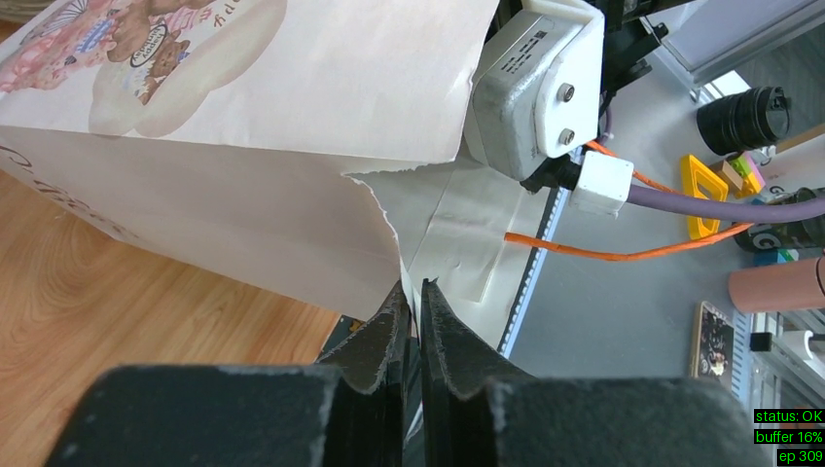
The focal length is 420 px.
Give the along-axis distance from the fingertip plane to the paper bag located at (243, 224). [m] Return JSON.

{"estimate_m": 0.022}

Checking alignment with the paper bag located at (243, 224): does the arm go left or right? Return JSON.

{"estimate": "left"}

